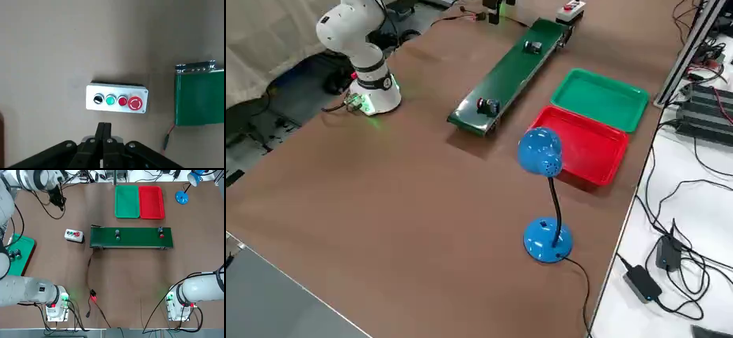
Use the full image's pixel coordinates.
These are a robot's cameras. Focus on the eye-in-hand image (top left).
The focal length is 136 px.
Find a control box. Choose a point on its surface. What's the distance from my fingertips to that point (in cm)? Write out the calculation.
Where the fingertips would meet: pixel (105, 129), depth ≈ 15.6 cm
Control box: pixel (117, 100), depth ≈ 37.2 cm
Forward = object depth - fingertip depth = 37.2 - 15.6 = 21.6 cm
Right of the fingertips ≈ 2.1 cm
Down from the fingertips ≈ -1.1 cm
Distance = sqrt(forward^2 + right^2 + down^2) = sqrt(21.6^2 + 2.1^2 + (-1.1)^2) = 21.7 cm
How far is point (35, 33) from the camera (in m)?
0.405
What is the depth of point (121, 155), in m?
0.083
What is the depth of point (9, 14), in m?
0.395
